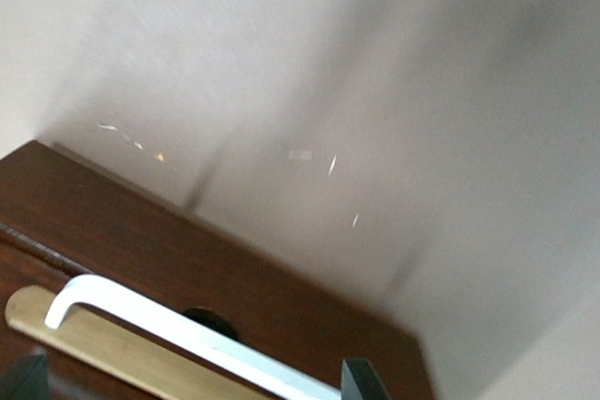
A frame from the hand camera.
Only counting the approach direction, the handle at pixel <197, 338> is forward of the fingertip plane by 0.07 m.
